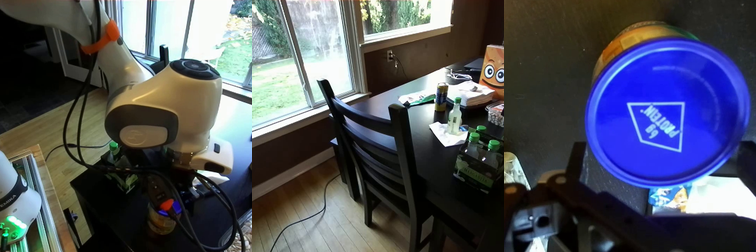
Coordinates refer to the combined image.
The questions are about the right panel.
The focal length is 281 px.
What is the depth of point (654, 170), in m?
0.165
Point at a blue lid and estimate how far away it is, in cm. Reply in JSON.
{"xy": [666, 110], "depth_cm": 15.2}
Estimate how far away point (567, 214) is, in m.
0.115
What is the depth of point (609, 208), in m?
0.090
